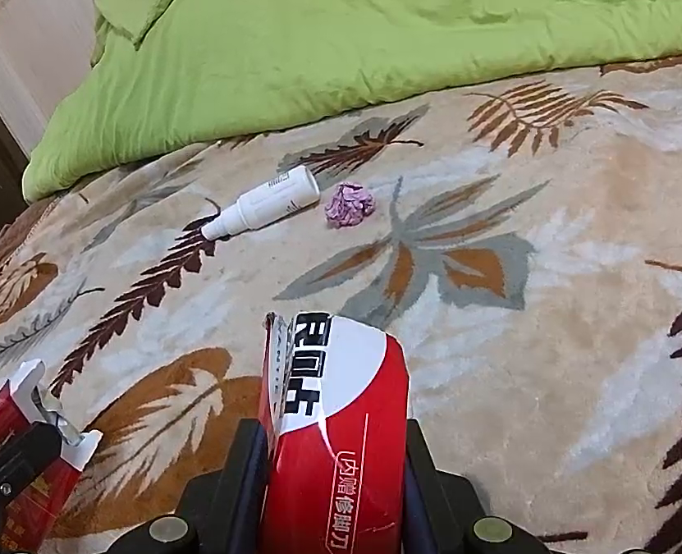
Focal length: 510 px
> What's the range from the camera to the torn red packet at 333,475?
98 millimeters
> Distance from camera to the point at 76,56: does it exceed 500 millimeters? Yes or no?
yes
> Which one's nearer, the point at 368,264 or the point at 348,451?
the point at 348,451
